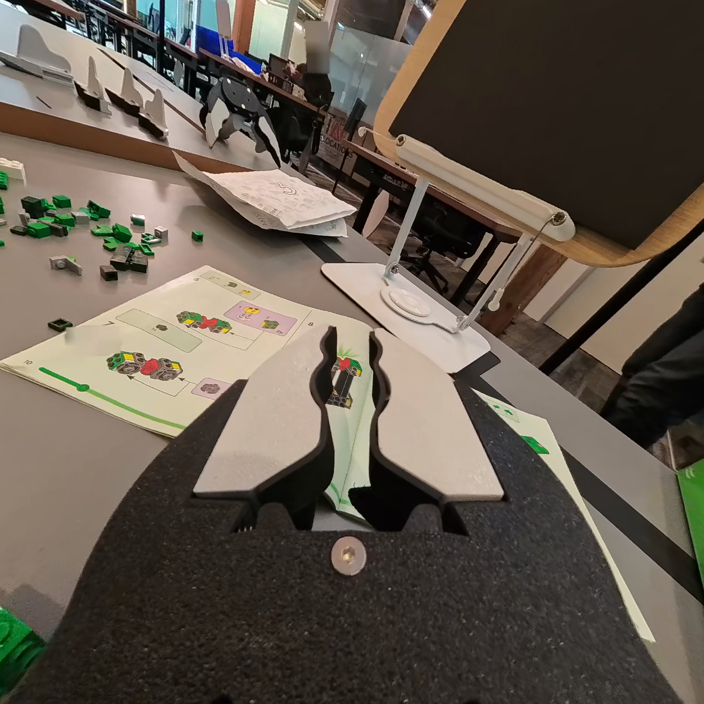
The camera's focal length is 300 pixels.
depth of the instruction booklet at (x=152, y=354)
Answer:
Somewhere near 192 millimetres.
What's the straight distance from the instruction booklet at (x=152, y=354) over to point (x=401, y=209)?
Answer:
Straight line: 2371 millimetres.
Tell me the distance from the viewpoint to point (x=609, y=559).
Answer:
It's 208 millimetres away.
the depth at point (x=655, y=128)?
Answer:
Depth: 230 millimetres.
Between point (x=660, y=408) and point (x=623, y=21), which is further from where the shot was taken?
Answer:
Point (x=660, y=408) is the farther one.
